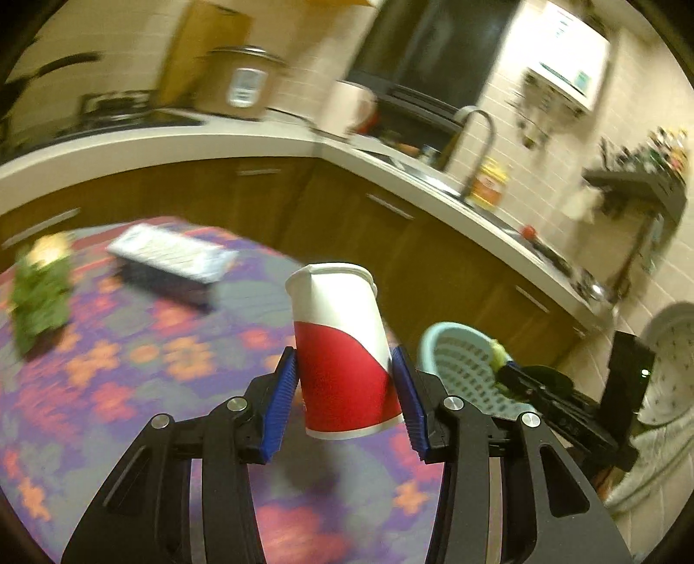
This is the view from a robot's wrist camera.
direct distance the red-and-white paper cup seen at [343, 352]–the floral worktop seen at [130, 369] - 0.182 meters
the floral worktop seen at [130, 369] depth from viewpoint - 0.153 meters
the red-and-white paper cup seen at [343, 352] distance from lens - 0.104 meters
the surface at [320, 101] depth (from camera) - 1.091 meters
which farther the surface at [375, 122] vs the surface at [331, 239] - the surface at [375, 122]
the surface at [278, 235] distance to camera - 0.830 meters
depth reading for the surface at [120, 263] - 0.194 meters
